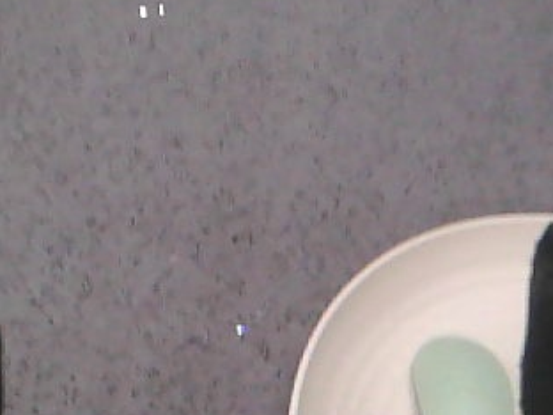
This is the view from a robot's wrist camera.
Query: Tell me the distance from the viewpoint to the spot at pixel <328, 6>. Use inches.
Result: 22 inches
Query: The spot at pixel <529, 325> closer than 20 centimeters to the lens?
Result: Yes
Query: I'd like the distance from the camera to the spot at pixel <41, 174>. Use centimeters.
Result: 41 centimeters
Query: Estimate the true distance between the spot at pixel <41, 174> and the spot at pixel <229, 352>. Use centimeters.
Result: 14 centimeters
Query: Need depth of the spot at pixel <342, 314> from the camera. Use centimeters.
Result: 33 centimeters
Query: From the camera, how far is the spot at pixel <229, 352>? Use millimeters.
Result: 349 millimeters
